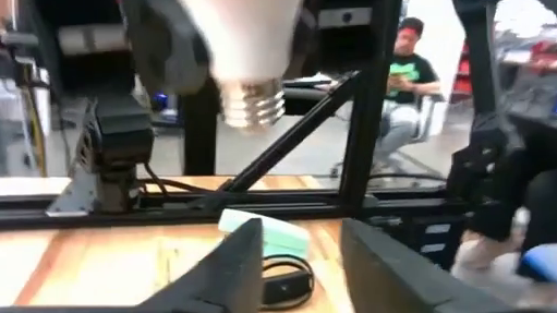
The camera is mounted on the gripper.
In terms of distance to the camera, which is greater: the spot at 198,255 or the spot at 451,55?
The spot at 451,55.
How far from the spot at 197,62 is the spot at 168,82? Round it.
0.05 m.
For this image, determine the depth of the spot at 98,94. Round it.
0.19 m.
Tell me which of the spot at 428,101 and the spot at 168,82 sits nearer to the lens.
The spot at 168,82.
How far is the spot at 408,71 from where the picture was taken? Round it.
2.40 m.
dist the spot at 198,255 to the spot at 428,101? Round it.
2.36 m.
